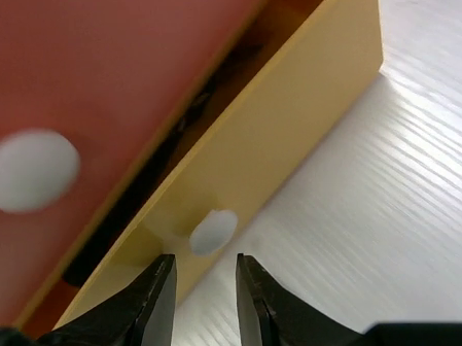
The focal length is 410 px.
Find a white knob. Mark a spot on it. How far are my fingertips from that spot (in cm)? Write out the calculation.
Where the fingertips would meet: at (204, 263), depth ≈ 14.9 cm
White knob: at (30, 167), depth ≈ 9.9 cm
Ahead = object depth - fingertip depth = 9.9 - 14.9 = -5.0 cm
Right of the fingertips ≈ -4.3 cm
Down from the fingertips ≈ -3.0 cm
Straight-line distance = √(ahead² + right² + down²) = √((-5.0)² + (-4.3)² + (-3.0)²) = 7.2 cm
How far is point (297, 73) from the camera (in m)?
0.13
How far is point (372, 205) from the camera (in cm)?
16.3
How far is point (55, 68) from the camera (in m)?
0.09
